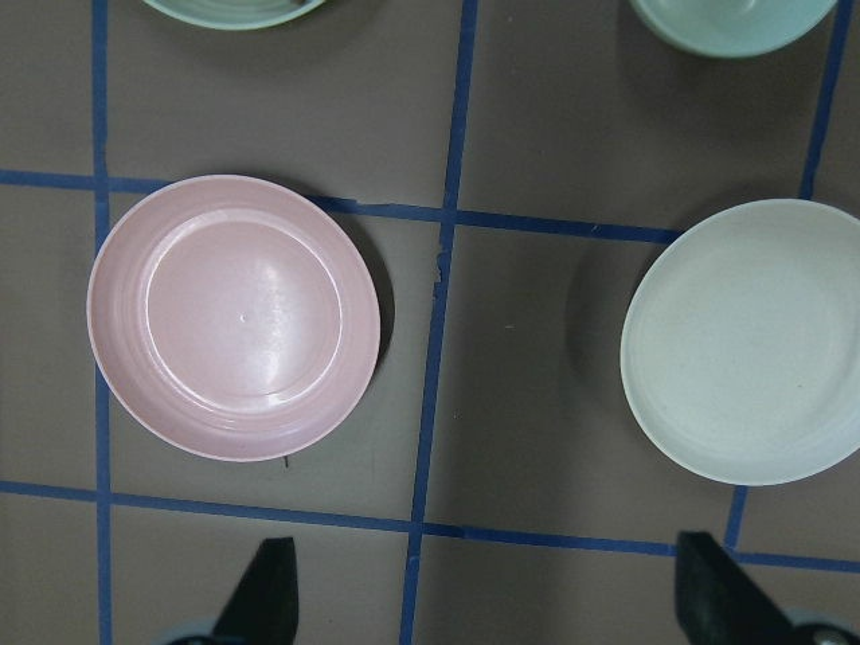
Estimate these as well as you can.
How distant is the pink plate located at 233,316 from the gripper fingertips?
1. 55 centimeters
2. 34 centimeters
2
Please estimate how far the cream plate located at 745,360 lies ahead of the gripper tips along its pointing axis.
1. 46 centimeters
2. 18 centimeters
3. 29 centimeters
3
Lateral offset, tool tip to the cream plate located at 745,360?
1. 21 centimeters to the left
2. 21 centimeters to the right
2
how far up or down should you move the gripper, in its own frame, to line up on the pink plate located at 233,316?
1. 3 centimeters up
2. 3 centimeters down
1
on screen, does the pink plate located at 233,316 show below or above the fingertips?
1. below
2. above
2
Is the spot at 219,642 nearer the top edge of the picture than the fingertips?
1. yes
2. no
2
